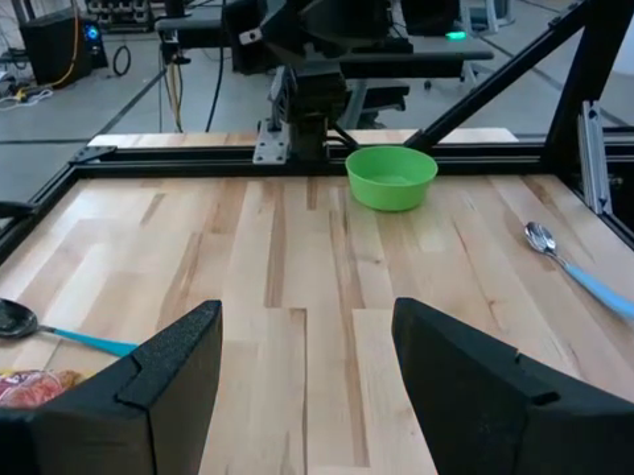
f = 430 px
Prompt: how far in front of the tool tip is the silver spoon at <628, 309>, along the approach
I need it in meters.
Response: 0.24

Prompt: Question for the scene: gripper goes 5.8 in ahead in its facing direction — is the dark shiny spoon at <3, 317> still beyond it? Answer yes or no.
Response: Yes.

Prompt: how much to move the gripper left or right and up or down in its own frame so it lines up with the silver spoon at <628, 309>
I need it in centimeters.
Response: right 31; down 13

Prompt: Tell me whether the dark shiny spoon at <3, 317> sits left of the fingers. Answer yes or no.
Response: Yes.

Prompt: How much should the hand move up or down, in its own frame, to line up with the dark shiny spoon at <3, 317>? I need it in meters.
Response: down 0.15

